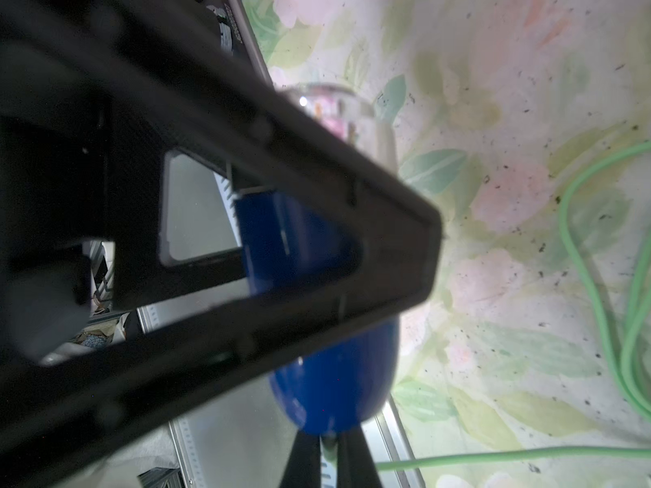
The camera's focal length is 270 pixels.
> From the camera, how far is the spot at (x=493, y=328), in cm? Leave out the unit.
16.6
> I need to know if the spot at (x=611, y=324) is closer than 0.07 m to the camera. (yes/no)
no
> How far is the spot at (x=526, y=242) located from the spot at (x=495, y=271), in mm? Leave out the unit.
22
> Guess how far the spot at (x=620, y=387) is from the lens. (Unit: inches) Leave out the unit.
5.2
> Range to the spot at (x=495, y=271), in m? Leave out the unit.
0.162
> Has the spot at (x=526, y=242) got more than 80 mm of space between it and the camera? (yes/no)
yes
